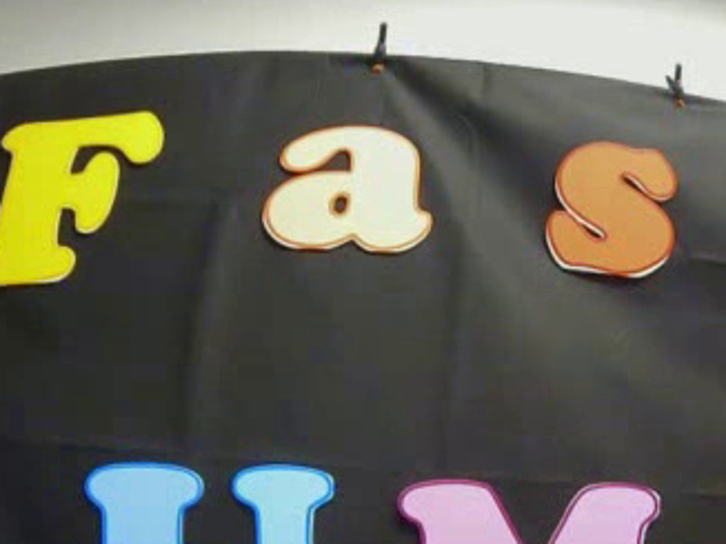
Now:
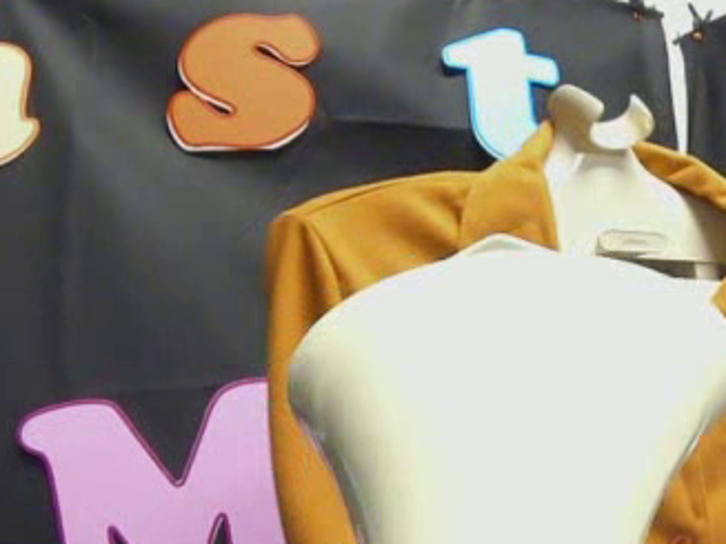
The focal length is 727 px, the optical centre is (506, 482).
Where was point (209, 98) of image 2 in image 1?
[583, 221]
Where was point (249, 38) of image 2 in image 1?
[616, 168]
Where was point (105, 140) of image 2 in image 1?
[490, 245]
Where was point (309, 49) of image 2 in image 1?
[668, 186]
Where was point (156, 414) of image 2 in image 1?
[524, 501]
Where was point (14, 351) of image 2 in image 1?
[399, 426]
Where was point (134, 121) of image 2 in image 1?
[514, 229]
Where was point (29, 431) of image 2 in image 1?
[410, 501]
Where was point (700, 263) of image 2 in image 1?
out of view
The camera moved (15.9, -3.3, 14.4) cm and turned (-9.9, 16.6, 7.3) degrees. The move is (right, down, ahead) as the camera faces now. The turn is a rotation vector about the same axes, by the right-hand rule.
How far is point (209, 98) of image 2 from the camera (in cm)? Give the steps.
Same point in image 1: (583, 221)
Lens distortion: too large to triangulate
Estimated depth ~ 79.6 cm
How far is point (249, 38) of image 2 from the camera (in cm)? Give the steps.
Same point in image 1: (616, 168)
Lens distortion: too large to triangulate
Estimated depth ~ 81.0 cm
